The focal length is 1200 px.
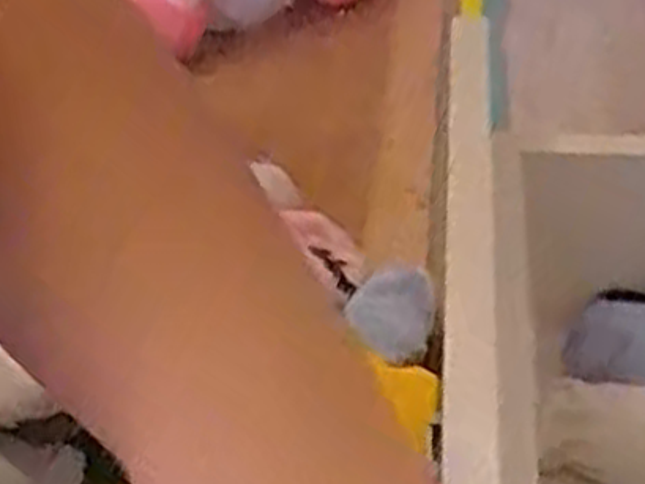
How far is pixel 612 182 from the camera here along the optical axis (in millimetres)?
798

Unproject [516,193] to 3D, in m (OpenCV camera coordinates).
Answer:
(0.135, -0.034, 0.831)

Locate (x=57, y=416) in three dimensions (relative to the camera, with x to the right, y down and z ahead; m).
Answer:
(-0.122, 0.081, 0.561)

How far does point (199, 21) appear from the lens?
3.353 ft

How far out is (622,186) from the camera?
800 mm

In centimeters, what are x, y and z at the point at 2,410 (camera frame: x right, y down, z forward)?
(-14.9, 7.9, 56.9)

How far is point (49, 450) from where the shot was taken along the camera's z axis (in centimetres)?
56.6

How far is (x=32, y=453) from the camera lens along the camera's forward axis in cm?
56.8

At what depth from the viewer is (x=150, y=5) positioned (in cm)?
103.9

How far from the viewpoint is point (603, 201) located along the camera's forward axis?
82.0cm

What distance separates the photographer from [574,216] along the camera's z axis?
2.797ft

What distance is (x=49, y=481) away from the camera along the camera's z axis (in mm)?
571
